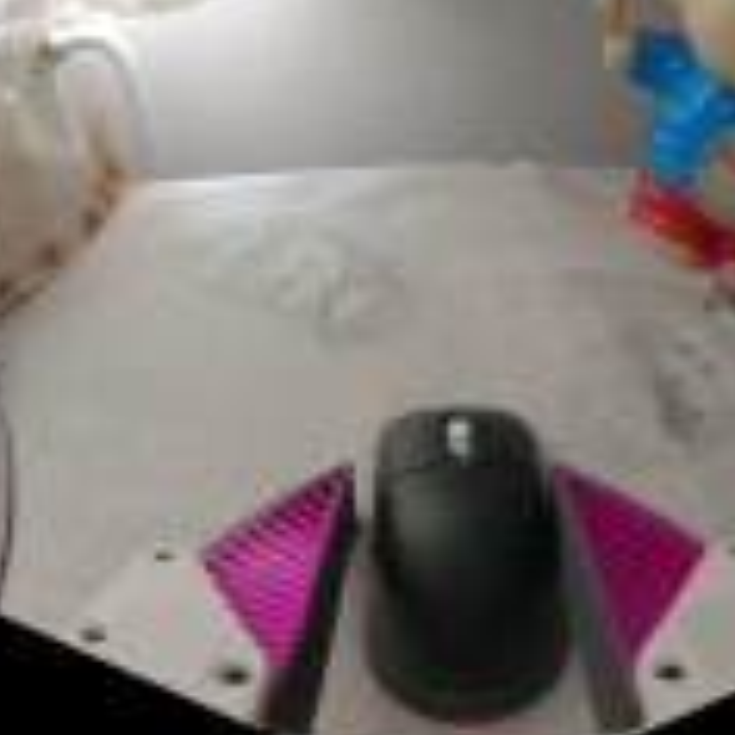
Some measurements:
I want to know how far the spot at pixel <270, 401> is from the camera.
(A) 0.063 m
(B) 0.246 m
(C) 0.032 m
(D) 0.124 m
B
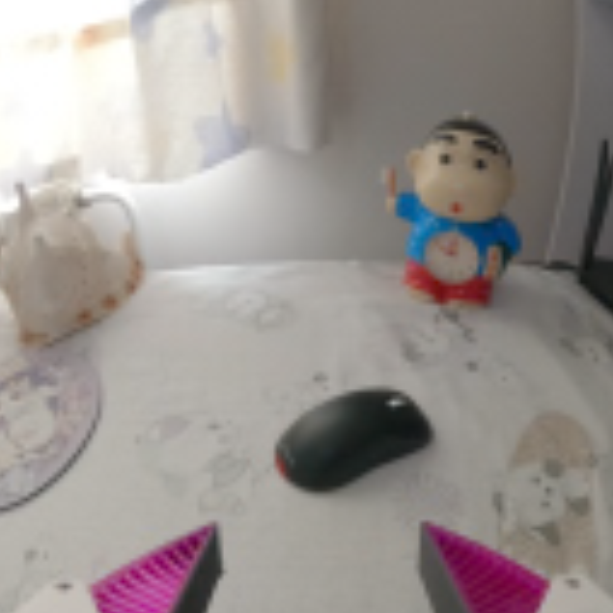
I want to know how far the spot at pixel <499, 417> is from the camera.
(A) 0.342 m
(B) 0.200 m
A
